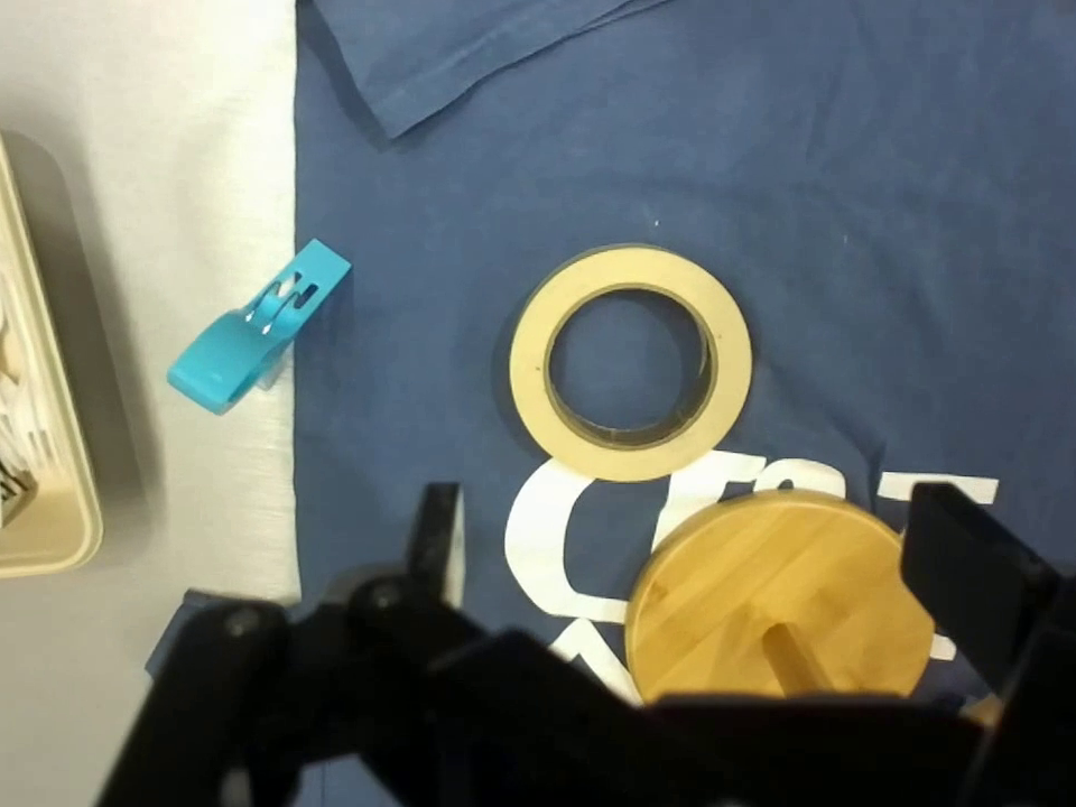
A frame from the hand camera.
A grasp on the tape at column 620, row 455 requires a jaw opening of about 11.4 centimeters.
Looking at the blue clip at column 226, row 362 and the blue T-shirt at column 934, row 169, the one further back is the blue T-shirt.
